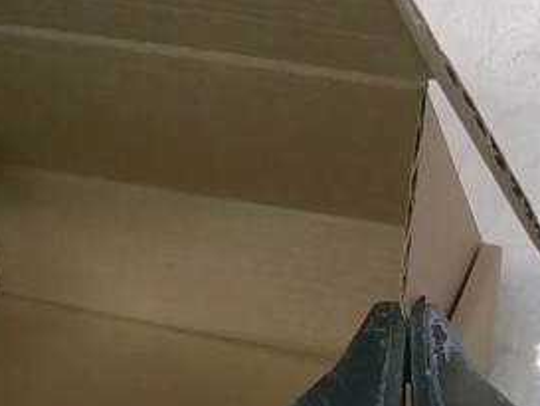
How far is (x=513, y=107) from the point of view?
247 mm

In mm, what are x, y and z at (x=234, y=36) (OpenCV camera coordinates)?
(-6, -29, 143)

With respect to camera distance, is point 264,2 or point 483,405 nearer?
point 483,405

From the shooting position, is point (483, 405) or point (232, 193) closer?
point (483, 405)

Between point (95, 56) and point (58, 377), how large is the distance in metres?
0.124

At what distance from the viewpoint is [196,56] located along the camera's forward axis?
0.505ft

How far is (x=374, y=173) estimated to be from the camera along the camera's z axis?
0.181 meters

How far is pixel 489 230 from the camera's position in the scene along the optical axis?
23.7 cm

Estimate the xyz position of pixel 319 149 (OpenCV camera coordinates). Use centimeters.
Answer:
(1.1, -1.2, 17.8)

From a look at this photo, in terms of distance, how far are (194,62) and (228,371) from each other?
0.114 meters

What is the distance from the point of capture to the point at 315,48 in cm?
13.7

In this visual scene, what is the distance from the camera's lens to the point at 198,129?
0.190 m

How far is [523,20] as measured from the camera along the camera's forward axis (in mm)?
255

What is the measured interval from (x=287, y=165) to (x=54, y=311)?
117mm

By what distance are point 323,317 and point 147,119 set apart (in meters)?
0.079

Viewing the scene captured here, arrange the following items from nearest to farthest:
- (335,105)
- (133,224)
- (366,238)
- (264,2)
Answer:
(264,2)
(335,105)
(366,238)
(133,224)

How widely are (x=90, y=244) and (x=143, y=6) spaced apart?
0.130 meters

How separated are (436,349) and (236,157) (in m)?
0.097

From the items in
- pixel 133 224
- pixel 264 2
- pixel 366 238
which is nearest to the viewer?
pixel 264 2

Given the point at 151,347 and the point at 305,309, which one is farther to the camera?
the point at 151,347

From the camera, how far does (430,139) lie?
14.6 centimetres

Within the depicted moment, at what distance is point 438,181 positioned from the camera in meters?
0.153

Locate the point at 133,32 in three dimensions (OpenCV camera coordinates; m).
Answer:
(-0.025, -0.032, 0.153)
